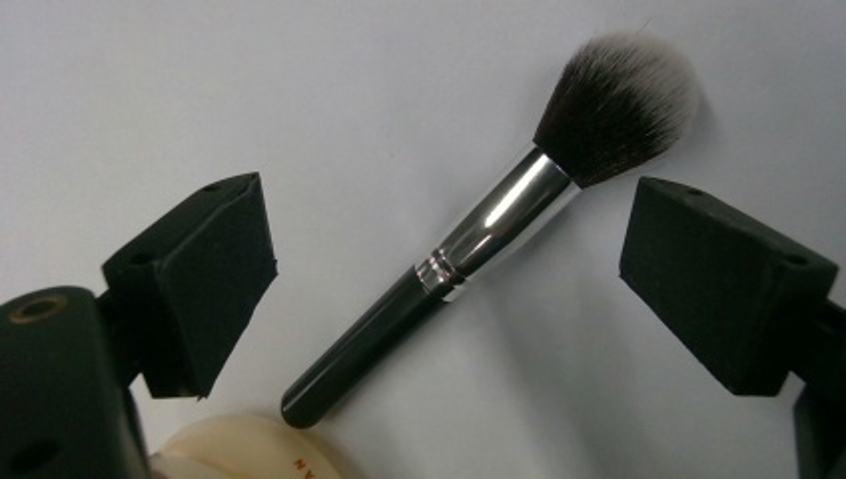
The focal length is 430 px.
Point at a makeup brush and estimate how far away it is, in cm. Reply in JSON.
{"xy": [621, 106], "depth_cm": 10.3}
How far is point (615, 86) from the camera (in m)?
0.103
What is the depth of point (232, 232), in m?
0.083
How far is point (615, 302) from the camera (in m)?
0.128
